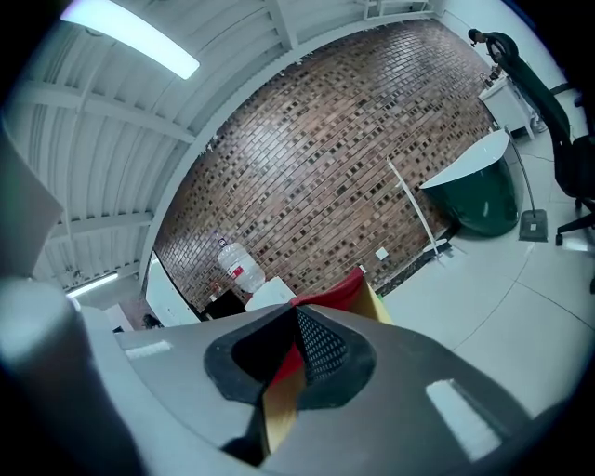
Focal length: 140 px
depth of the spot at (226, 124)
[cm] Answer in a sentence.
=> From the viewpoint of this photo, the spot at (226, 124) is 120.8 centimetres away.
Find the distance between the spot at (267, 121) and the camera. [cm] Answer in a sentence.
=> In this image, the depth of the spot at (267, 121) is roughly 112.8 centimetres.
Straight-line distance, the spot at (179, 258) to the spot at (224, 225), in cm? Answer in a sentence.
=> The Euclidean distance from the spot at (179, 258) to the spot at (224, 225) measures 103.0 centimetres.
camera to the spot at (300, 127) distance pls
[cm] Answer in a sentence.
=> Seen from the camera, the spot at (300, 127) lies at a depth of 108.5 centimetres.
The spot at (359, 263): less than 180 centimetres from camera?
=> Yes.
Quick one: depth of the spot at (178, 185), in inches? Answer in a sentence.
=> Seen from the camera, the spot at (178, 185) lies at a depth of 57.7 inches.
